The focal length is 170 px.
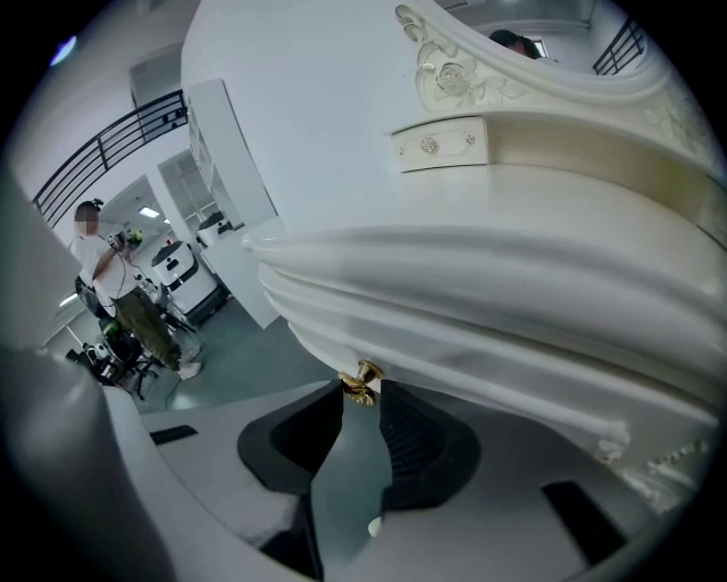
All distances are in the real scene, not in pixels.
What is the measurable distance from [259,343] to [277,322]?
8.91 inches

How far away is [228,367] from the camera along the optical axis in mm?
1054

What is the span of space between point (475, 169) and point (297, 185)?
2.848 feet

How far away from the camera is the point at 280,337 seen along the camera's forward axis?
45.98 inches

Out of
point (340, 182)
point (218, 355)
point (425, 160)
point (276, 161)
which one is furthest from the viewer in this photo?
point (218, 355)

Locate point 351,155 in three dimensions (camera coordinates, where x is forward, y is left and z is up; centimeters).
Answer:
(48.3, 3.9, 46.1)

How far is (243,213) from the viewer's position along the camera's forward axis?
0.98 m

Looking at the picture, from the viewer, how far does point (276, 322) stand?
51.87 inches

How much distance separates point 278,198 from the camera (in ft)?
3.24

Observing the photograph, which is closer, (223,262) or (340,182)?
(340,182)

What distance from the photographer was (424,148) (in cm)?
23.0

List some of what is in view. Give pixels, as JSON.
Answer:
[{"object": "small gold metal knob", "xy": [361, 382]}]

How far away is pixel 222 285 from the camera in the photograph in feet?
6.58

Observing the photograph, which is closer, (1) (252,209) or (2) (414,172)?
(2) (414,172)

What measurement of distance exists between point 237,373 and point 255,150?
1510 millimetres

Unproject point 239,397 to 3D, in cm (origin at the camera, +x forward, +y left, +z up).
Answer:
(83.3, 77.6, -65.5)

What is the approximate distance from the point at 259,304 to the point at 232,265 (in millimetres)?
361

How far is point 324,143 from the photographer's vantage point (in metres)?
0.51
